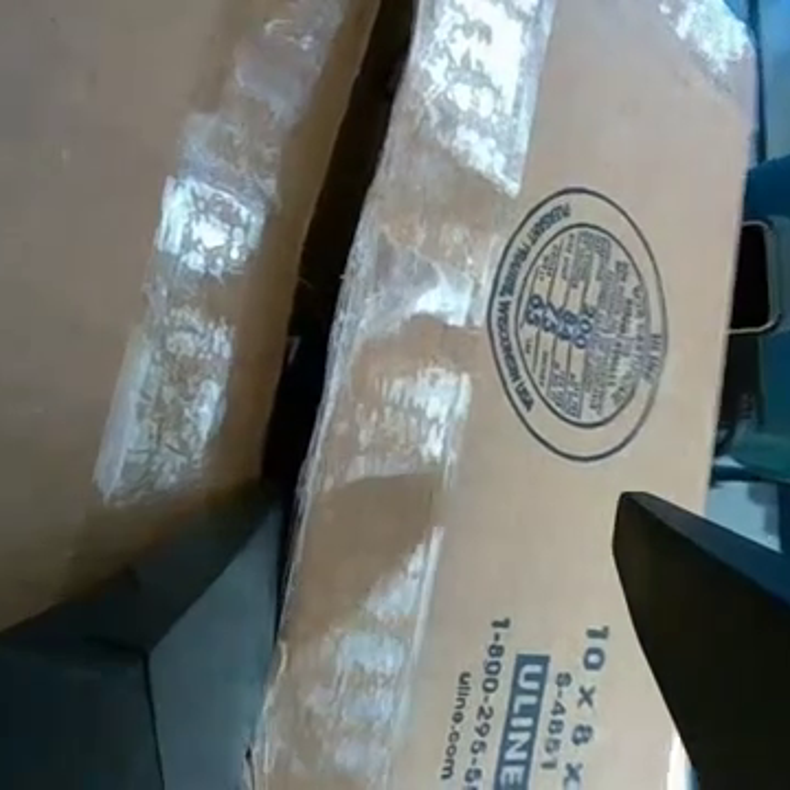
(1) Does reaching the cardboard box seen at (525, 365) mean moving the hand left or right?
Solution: Right
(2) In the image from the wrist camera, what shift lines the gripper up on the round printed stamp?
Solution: 29 millimetres right; 18 millimetres up
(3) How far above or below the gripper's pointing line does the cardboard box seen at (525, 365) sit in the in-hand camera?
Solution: 16 millimetres up
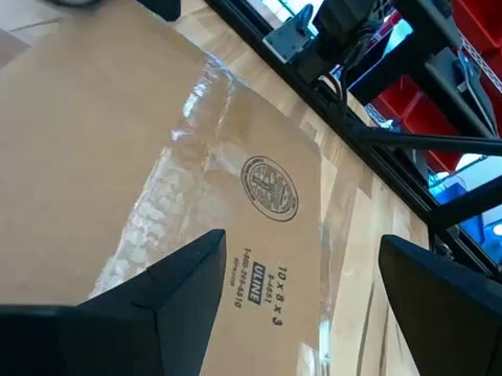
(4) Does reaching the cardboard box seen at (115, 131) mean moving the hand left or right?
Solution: Left
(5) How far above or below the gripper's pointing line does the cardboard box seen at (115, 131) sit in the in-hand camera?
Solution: 23 millimetres up
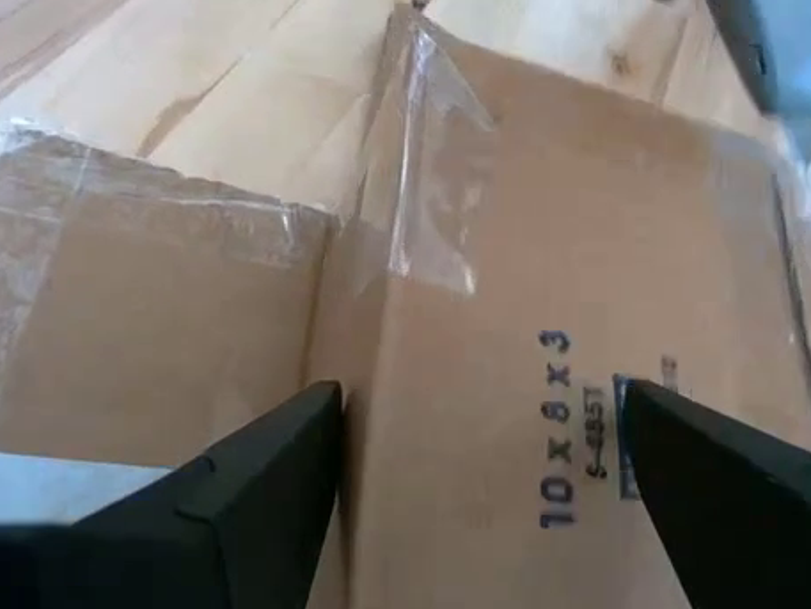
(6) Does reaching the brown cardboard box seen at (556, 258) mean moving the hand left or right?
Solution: Right
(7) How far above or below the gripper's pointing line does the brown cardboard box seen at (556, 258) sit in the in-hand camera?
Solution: 23 millimetres up
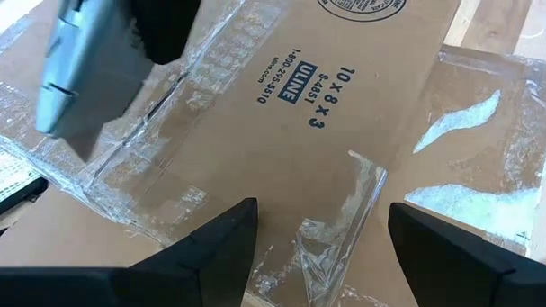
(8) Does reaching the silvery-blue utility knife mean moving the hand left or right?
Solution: Left
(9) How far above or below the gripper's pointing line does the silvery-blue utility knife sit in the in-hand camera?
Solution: 62 millimetres up
